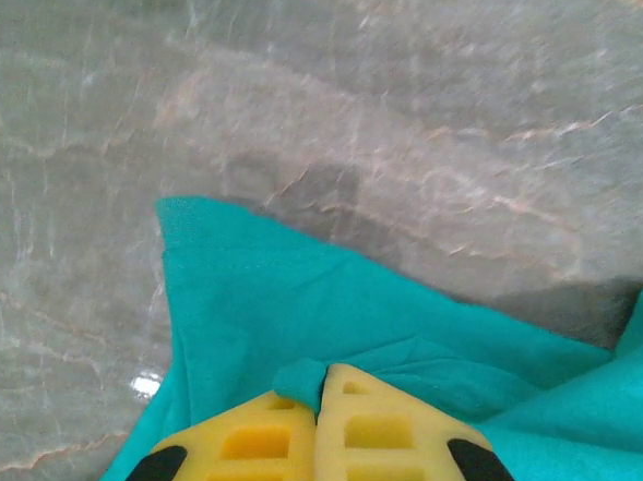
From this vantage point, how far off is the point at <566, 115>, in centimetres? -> 15.4 centimetres
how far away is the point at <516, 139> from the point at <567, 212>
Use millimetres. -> 33 millimetres
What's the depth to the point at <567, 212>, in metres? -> 0.157 metres
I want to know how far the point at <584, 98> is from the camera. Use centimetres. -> 15.3 centimetres
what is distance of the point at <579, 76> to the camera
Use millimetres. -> 152 millimetres
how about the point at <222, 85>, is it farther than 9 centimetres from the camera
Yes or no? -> yes
